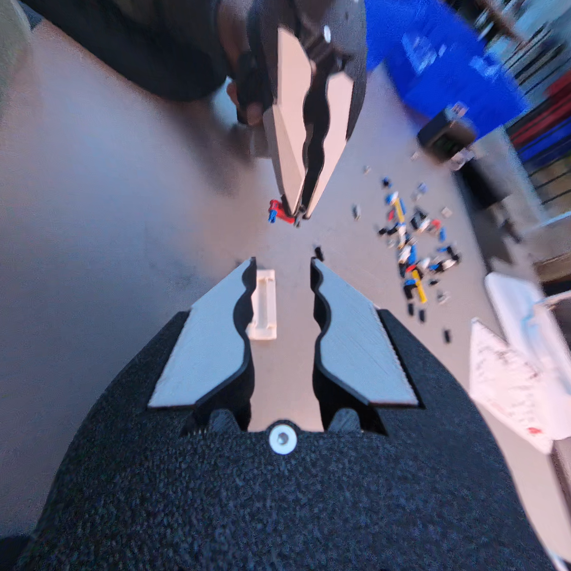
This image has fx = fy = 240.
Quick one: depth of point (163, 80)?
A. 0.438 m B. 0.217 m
B
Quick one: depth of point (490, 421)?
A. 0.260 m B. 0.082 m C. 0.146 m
A
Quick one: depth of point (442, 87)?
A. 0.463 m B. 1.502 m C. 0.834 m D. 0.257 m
A
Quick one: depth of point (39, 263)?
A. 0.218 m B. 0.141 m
B
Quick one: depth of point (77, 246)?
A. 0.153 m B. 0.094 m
A
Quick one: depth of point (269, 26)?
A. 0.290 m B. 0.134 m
B
